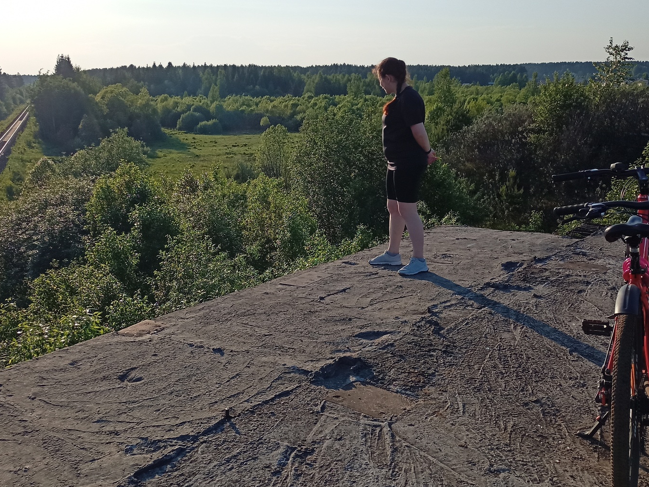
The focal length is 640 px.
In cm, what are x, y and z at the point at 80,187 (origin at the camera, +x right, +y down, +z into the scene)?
(-1219, -281, 3175)

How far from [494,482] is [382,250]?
13.1ft

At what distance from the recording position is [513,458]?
300 centimetres

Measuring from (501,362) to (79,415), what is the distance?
8.12 feet

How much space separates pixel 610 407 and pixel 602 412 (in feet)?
1.20

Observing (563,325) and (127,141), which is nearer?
(563,325)

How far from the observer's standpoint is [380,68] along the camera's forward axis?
5.66 m

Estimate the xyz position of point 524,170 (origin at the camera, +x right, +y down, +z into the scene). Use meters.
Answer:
(8.92, -3.27, 28.95)

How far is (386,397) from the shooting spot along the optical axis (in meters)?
3.57

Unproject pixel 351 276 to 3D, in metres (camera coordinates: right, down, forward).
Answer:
(0.24, 0.30, 5.81)

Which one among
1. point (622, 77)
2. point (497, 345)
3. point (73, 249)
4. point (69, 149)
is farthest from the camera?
point (69, 149)

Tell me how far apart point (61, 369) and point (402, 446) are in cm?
207

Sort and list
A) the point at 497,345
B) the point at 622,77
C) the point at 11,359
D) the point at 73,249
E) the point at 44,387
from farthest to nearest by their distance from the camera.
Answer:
the point at 622,77 > the point at 73,249 > the point at 11,359 > the point at 497,345 > the point at 44,387

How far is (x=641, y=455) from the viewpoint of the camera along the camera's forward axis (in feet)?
10.1

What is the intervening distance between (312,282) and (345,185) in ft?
76.0

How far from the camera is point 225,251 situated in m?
22.4

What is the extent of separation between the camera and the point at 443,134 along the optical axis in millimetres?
37213

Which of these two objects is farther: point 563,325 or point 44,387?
point 563,325

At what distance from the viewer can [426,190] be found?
25556mm

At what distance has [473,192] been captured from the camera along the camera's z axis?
28.3 m

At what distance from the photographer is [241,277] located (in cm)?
1522

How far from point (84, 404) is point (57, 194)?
30.6 m
